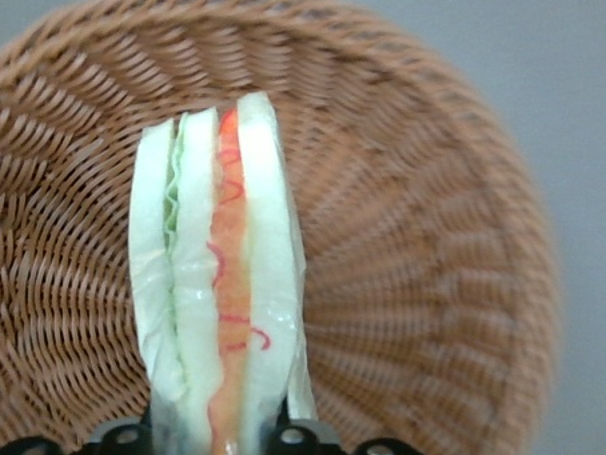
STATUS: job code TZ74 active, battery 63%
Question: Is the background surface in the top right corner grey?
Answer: Yes, the surface in that corner is grey.

Question: Please report the distance between the lens and the spot at (366, 368). Give it in millimetres.
Answer: About 274 mm.

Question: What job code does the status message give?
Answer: The job code given is TZ74.

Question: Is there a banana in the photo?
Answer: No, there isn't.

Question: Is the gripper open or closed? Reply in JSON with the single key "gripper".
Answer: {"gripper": "open"}

